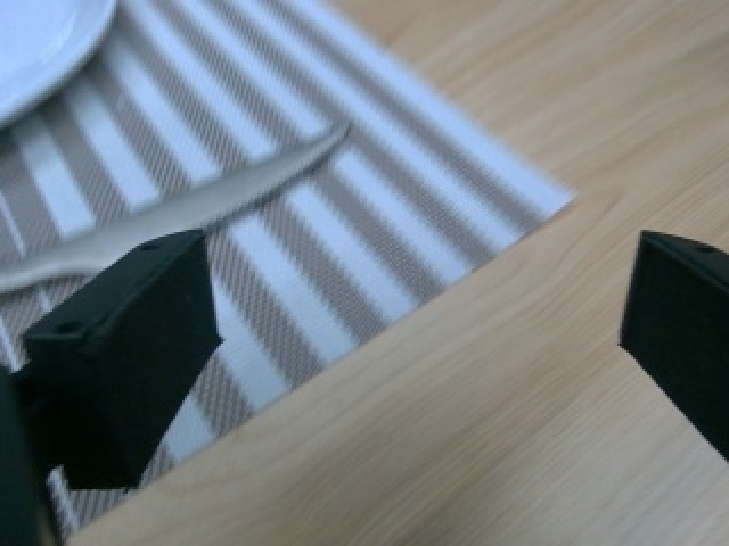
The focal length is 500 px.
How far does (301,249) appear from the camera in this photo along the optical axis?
0.165 metres

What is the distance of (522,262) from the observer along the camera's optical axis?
16.2cm

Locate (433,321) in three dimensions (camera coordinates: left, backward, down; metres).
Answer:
(-0.021, -0.151, 0.015)

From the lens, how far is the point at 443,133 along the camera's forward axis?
0.644 ft

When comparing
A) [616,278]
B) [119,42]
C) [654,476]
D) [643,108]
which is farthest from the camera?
[119,42]

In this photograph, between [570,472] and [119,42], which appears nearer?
[570,472]

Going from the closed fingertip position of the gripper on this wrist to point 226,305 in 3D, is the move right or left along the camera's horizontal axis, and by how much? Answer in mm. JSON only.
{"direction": "left", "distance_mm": 52}

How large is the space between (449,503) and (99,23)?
22.8 cm

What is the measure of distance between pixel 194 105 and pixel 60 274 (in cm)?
8.7

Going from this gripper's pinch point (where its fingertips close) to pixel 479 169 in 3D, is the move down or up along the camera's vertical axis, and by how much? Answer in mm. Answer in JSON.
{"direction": "up", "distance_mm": 35}

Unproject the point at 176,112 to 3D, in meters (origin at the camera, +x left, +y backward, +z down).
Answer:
(0.076, -0.203, -0.065)

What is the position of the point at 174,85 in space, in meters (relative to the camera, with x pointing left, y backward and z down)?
(0.080, -0.213, -0.080)

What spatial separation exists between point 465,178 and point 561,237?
0.041 meters

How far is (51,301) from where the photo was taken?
0.155 m

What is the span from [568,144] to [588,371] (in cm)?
9.7

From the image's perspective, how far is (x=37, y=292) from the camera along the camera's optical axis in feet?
0.517

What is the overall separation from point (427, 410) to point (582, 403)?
4.4 cm

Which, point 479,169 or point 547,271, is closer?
point 547,271

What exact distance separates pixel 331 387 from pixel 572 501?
6.9cm

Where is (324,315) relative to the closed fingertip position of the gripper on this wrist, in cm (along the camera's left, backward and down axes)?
(2.2, -4.5, 1.7)

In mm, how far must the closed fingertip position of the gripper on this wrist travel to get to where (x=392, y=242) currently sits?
59

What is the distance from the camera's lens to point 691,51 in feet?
0.751

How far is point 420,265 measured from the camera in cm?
16.1

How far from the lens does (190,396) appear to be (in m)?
0.138

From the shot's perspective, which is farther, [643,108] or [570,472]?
[643,108]

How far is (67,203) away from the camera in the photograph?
0.582 feet

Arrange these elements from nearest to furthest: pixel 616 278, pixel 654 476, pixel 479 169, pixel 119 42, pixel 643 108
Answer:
pixel 654 476 < pixel 616 278 < pixel 479 169 < pixel 643 108 < pixel 119 42
